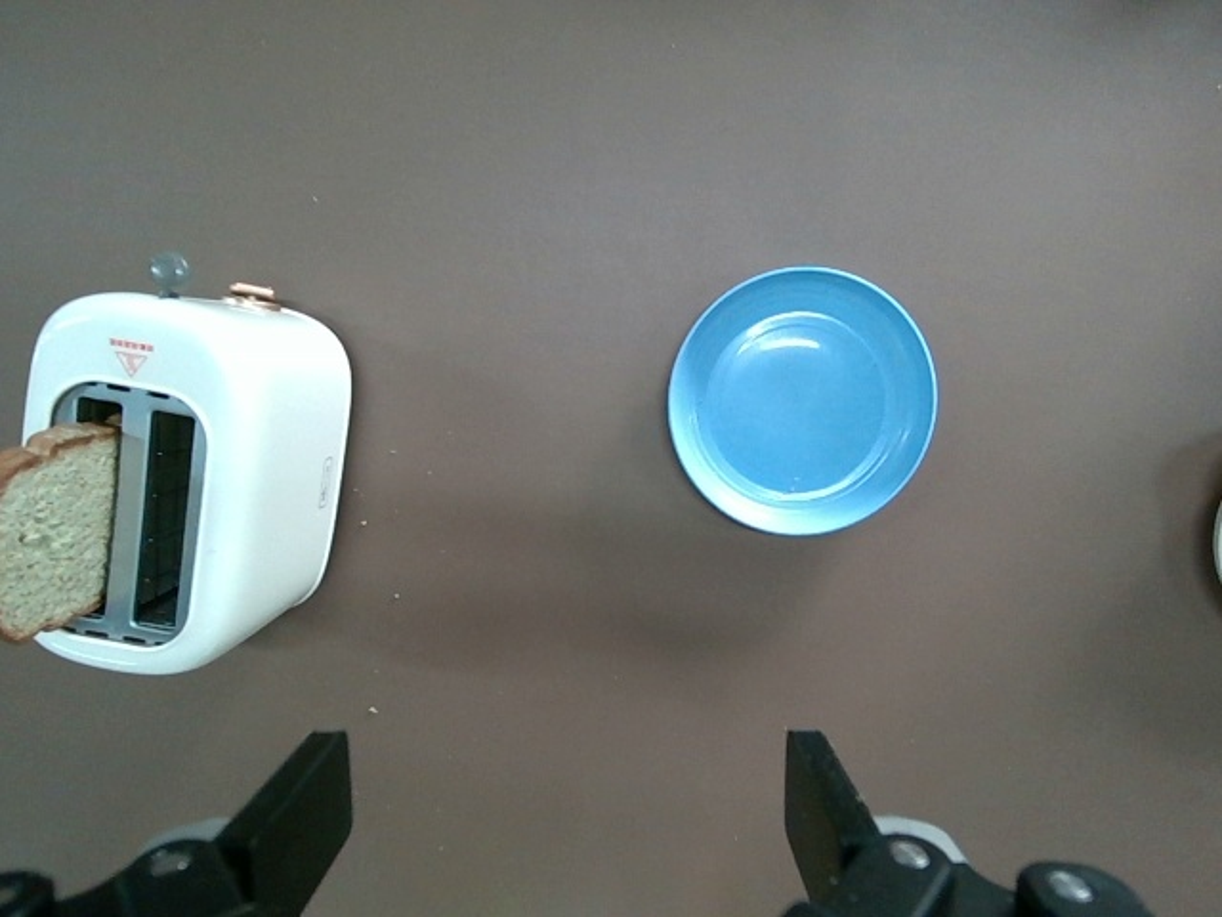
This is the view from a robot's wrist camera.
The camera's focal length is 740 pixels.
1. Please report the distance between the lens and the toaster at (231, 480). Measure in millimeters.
419 millimeters
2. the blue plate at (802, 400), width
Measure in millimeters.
197 millimeters
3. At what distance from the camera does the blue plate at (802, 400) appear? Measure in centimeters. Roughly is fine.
56 centimeters
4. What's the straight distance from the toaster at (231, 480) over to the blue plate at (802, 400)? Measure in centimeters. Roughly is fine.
39 centimeters
